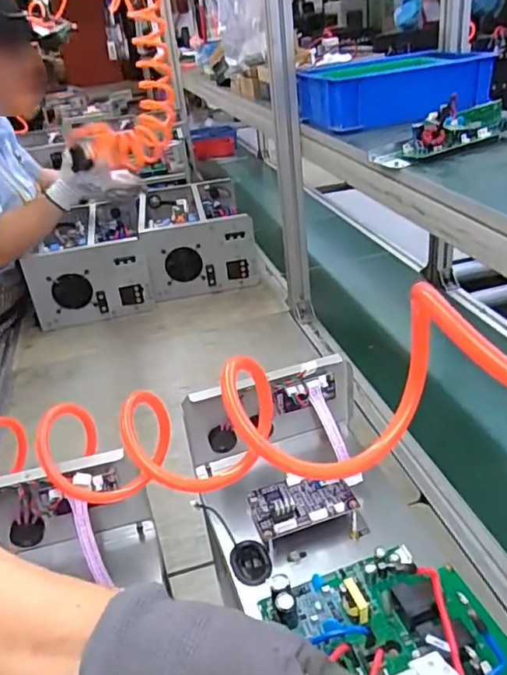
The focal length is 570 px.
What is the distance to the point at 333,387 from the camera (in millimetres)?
592

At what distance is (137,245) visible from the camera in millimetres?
1271

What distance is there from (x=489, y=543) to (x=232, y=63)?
119.8cm

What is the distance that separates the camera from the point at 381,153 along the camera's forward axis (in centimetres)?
77.9

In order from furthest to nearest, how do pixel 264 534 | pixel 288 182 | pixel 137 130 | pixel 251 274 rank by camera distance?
pixel 251 274 > pixel 288 182 > pixel 137 130 > pixel 264 534

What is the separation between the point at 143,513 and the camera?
21.13 inches

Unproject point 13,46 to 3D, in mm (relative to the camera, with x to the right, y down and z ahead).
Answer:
(-517, -628, 1227)

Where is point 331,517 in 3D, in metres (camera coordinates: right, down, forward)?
(0.071, 0.163, 0.513)

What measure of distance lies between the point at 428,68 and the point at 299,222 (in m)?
0.364

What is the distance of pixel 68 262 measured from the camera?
4.113ft

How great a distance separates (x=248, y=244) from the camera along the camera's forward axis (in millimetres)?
1335

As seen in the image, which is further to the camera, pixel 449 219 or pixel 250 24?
pixel 250 24

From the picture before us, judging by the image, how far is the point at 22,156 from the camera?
4.506 feet

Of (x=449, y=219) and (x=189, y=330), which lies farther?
(x=189, y=330)

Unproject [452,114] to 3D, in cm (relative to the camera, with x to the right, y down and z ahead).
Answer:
(25.7, -28.8, 73.2)

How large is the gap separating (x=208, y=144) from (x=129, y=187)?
137.1 centimetres

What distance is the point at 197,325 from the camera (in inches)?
49.22

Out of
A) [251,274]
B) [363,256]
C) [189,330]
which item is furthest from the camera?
[363,256]

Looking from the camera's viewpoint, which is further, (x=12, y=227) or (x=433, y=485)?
(x=12, y=227)

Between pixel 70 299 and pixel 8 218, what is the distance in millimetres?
220

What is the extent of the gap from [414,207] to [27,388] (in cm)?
82.5

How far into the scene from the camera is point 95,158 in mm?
1045

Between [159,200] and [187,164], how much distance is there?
255mm
